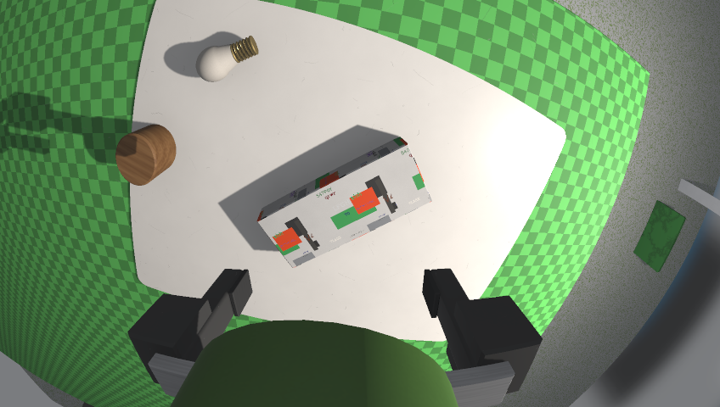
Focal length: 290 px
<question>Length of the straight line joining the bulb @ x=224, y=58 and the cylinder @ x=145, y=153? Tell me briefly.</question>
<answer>About 9.6 cm apart.</answer>
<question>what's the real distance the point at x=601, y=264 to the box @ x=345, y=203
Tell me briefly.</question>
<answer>About 219.9 cm, straight-line.</answer>
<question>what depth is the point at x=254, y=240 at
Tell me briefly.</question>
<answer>27.1 cm from the camera.</answer>
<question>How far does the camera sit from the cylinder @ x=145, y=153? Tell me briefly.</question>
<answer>Estimated at 18.3 cm.</answer>
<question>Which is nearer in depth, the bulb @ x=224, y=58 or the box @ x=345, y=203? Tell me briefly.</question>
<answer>the bulb</answer>
